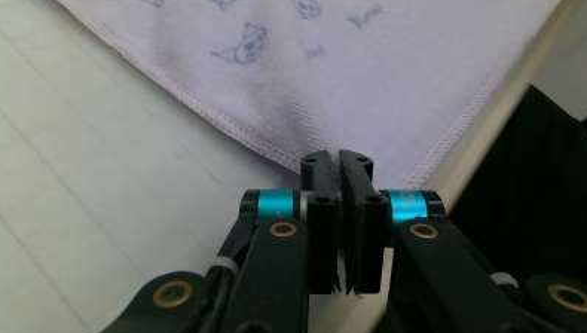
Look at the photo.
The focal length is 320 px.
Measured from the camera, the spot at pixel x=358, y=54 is six inches away.
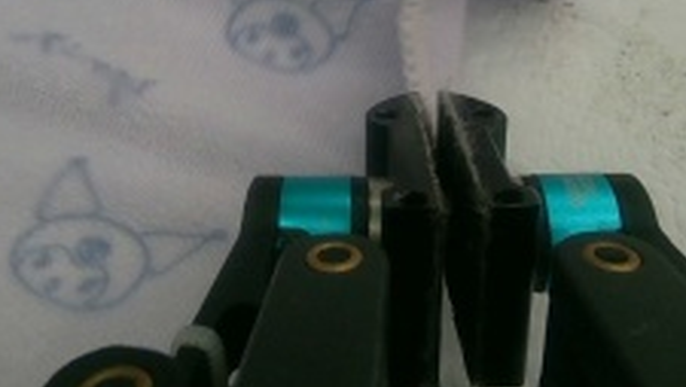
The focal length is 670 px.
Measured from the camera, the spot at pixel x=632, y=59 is five inches away.
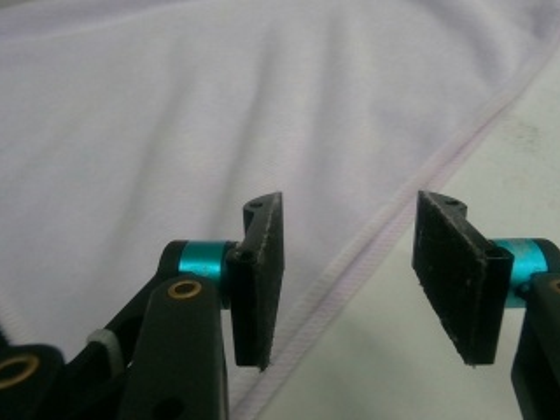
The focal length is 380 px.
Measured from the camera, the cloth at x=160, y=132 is nine inches away.
